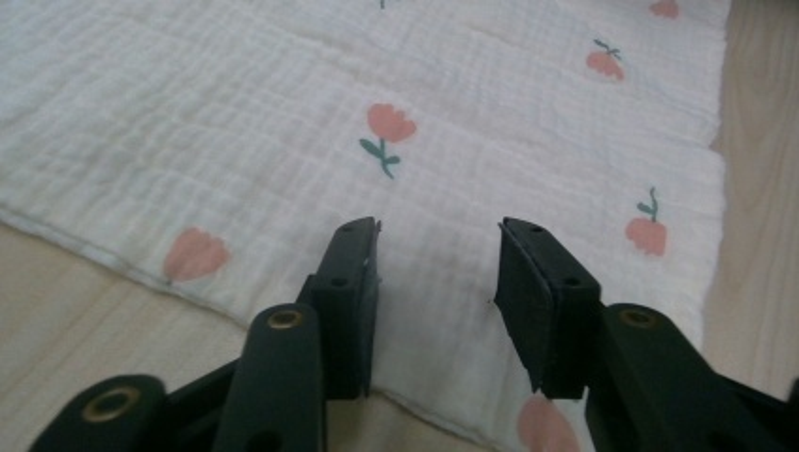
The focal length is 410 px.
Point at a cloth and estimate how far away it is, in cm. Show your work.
Pixel: (283, 121)
Endpoints: (14, 226), (720, 226)
Size in the image = 720 - 14 = 706 px
Physical size ≈ 22.3 cm
Distance from the camera = focal length * physical size / size in the image = 410 * 22.3 / 706 = 13.0 cm
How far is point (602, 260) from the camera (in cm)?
13.4
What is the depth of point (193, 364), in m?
0.096
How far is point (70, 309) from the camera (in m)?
0.096
